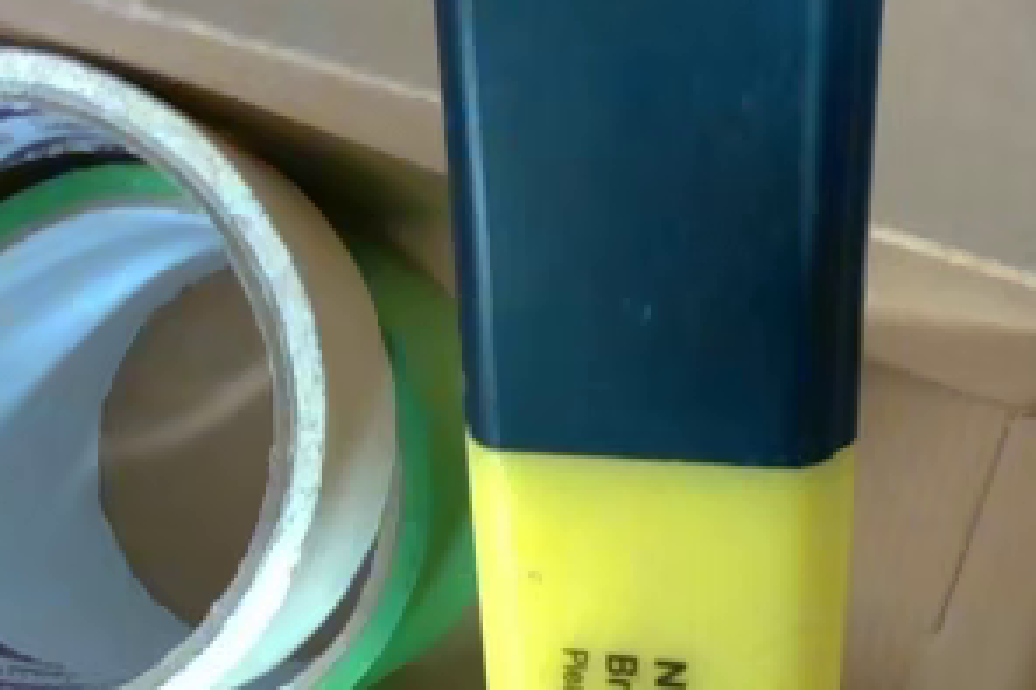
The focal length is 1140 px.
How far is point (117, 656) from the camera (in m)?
0.193
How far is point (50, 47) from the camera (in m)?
0.144
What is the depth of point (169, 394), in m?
0.219
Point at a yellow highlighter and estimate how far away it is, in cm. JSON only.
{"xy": [659, 1], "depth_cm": 5.8}
